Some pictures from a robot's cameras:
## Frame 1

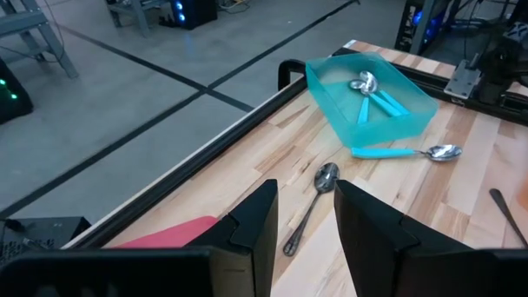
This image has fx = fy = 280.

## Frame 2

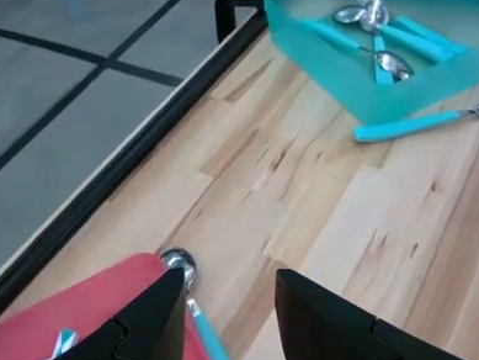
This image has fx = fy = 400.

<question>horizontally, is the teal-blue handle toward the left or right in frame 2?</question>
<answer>right</answer>
